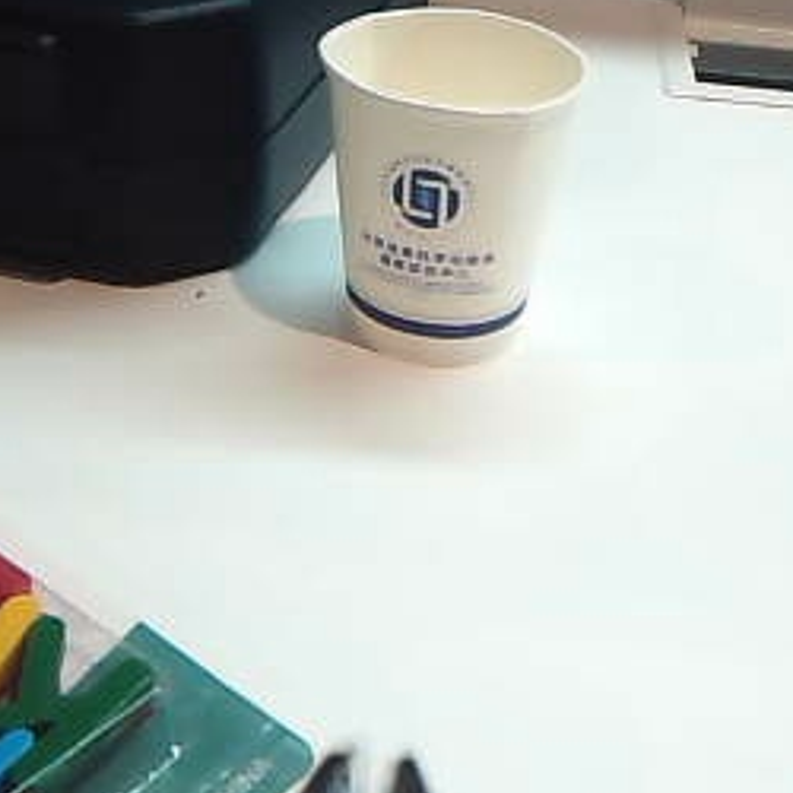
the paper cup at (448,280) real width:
5.8 cm.
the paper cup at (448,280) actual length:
10.2 cm.
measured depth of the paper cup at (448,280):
39.7 cm.
